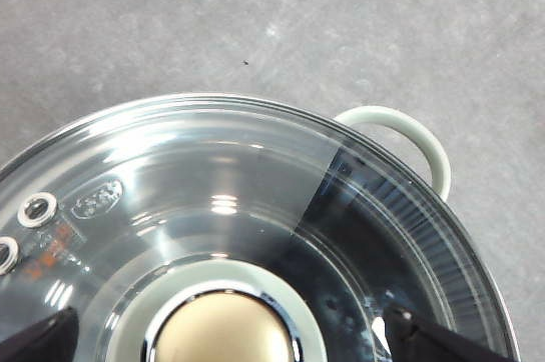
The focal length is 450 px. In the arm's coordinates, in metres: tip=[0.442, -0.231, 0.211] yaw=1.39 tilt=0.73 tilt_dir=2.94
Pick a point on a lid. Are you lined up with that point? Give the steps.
Lid: pixel (160, 207)
Where the gripper would land if lowered straight down: (231, 319)
Offset right in the image ~ -0.035 m
Offset up in the image ~ 0.075 m
Image right, in the arm's axes = (cos(yaw), sin(yaw)) = (cos(1.39), sin(1.39)) = (0.180, 0.984)
Image up, in the arm's axes = (-sin(yaw), cos(yaw)) = (-0.984, 0.180)
Move = offset right * image right + offset up * image up = -0.035 * (0.180, 0.984) + 0.075 * (-0.984, 0.180) = (-0.080, -0.021) m
Goal = tip + move = (0.442, -0.231) + (-0.080, -0.021) = (0.362, -0.252) m
Distance to move = sqrt((-0.080)**2 + (-0.021)**2) = 0.083 m
Lined up (within 0.02 m)? 0.083 >= 0.02, so no
